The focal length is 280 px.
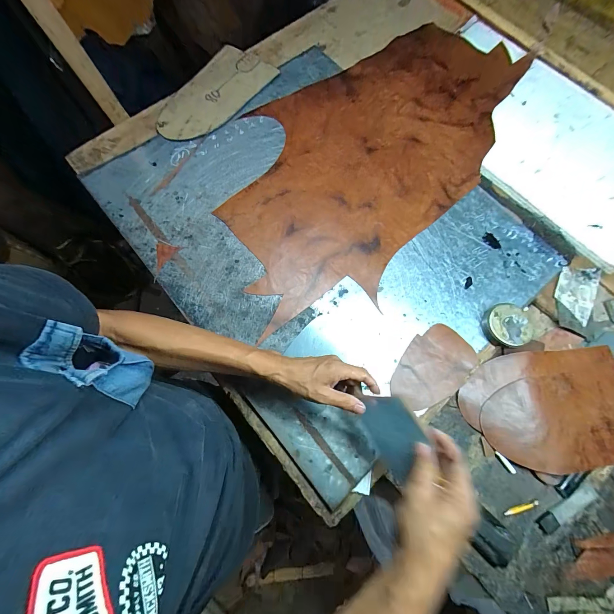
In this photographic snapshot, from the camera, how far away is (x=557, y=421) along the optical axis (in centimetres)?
46.8

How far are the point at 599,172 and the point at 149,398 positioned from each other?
91.0 cm

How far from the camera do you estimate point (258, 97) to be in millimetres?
628

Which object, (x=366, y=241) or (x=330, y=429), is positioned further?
(x=366, y=241)

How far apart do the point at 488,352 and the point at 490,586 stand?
35.2 cm

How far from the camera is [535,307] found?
543 mm

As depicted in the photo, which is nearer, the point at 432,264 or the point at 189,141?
the point at 432,264

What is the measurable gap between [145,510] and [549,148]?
0.897 meters

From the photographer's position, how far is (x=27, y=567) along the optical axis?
0.146 metres

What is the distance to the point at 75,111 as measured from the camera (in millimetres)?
603

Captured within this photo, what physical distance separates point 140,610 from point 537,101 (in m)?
0.997

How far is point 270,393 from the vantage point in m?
0.460

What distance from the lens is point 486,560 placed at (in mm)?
432

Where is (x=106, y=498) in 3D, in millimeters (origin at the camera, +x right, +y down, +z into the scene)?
(-151, 144, 211)

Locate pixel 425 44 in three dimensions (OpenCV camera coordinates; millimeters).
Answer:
(279, -614, 656)

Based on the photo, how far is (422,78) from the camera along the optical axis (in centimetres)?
62.9

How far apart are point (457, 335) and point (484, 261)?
167mm

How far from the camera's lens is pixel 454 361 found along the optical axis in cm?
48.0

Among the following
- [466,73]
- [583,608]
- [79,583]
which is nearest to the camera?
[79,583]

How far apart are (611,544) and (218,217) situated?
34.54 inches

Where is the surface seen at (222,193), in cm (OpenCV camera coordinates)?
(-17.2, -23.2, 57.3)

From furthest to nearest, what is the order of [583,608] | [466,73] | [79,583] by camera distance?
[466,73]
[583,608]
[79,583]
